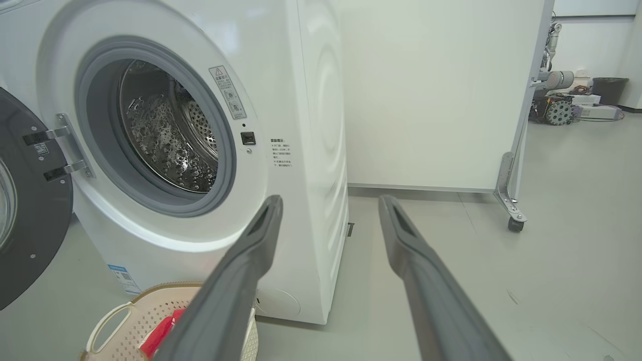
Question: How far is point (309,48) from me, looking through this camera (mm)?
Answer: 377 millimetres

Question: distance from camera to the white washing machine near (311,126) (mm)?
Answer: 410 millimetres

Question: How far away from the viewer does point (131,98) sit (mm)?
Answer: 510 millimetres

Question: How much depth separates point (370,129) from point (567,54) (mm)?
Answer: 1352 millimetres

